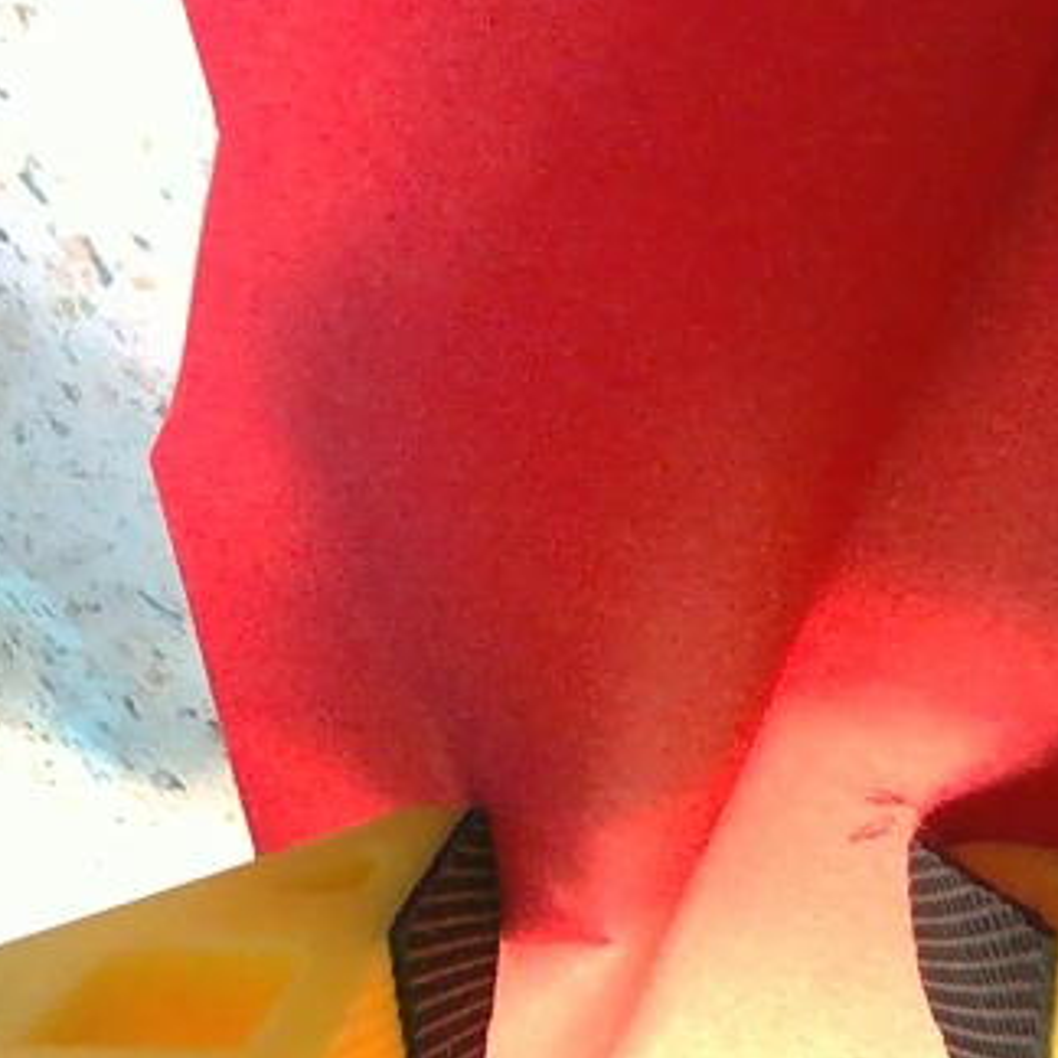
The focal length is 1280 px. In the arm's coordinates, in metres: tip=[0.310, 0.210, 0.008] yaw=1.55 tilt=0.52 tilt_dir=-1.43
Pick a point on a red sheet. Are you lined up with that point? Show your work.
Red sheet: pixel (981, 243)
Going straight down, the gripper lands at: (737, 862)
Error right in the picture ≈ 0.013 m
Error up in the picture ≈ 0.051 m
Picture right, in the arm's axes = (cos(yaw), sin(yaw)) = (cos(1.55), sin(1.55)) = (0.021, 1.000)
Picture up, in the arm's axes = (-sin(yaw), cos(yaw)) = (-1.000, 0.021)
Move = error right × picture right + error up × picture up = 0.013 × (0.021, 1.000) + 0.051 × (-1.000, 0.021) = (-0.051, 0.014) m
Goal = tip + move = (0.310, 0.210) + (-0.051, 0.014) = (0.259, 0.224) m
Length of the move = √((-0.051)² + 0.014²) = 0.053 m
Lined up (within 0.02 m)? 0.053 ≥ 0.02, so no
